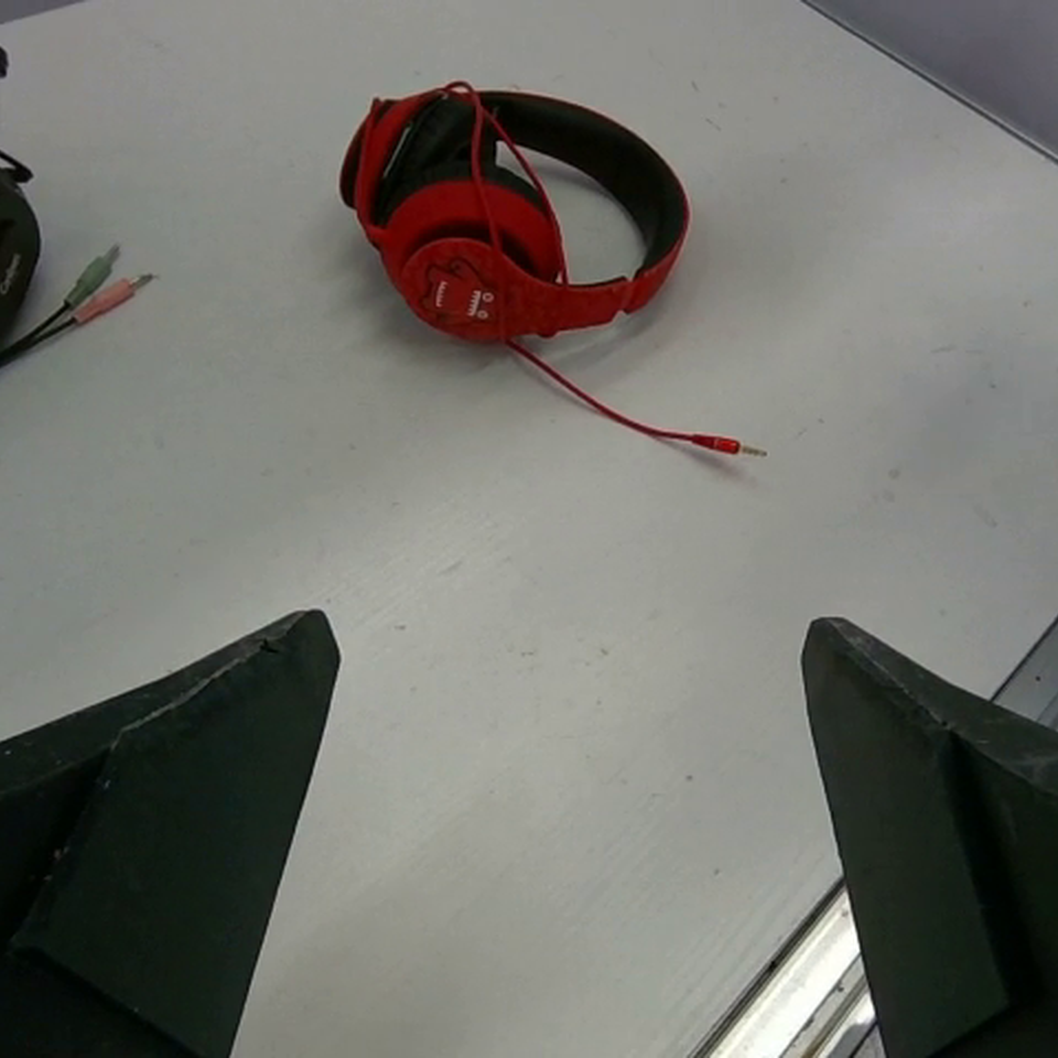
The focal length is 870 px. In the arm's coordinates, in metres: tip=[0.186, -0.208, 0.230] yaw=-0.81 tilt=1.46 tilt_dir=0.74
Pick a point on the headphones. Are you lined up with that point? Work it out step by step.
Headphones: pixel (463, 230)
Going straight down, the gripper lands at: (500, 886)
Error right in the image: about -0.039 m
Error up in the image: about 0.272 m
Image right, in the arm's axes = (cos(yaw), sin(yaw)) = (cos(-0.81), sin(-0.81)) = (0.689, -0.724)
Image up, in the arm's axes = (-sin(yaw), cos(yaw)) = (0.724, 0.689)
Move = error right * image right + error up * image up = -0.039 * (0.689, -0.724) + 0.272 * (0.724, 0.689) = (0.170, 0.216) m
New position = tip + move = (0.186, -0.208) + (0.170, 0.216) = (0.356, 0.008) m
Length of the move = sqrt(0.170^2 + 0.216^2) = 0.275 m
Lined up (within 0.02 m)? 0.275 >= 0.02, so no
